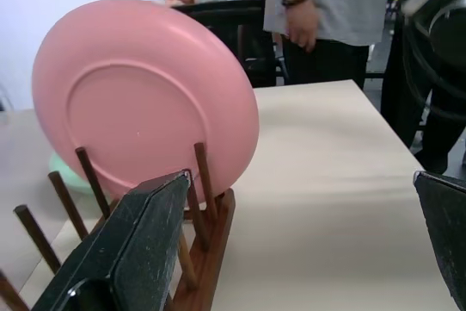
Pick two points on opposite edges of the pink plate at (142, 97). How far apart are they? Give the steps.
Physical size ≈ 18.4 cm
Opposite edges: (34, 99), (254, 95)
Size in pixels = √((254 - 34)² + (99 - 95)²) = 220 px
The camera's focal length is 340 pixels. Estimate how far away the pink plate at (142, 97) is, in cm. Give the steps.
Depth = focal length × physical size / size in pixels = 340 × 18.4 / 220 = 28.4 cm
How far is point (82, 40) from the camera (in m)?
0.25
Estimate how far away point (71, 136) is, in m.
0.29
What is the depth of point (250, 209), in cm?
37.4
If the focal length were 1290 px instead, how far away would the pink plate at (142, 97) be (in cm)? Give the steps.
Depth = focal length × physical size / size in pixels = 1290 × 18.4 / 220 = 107.9 cm
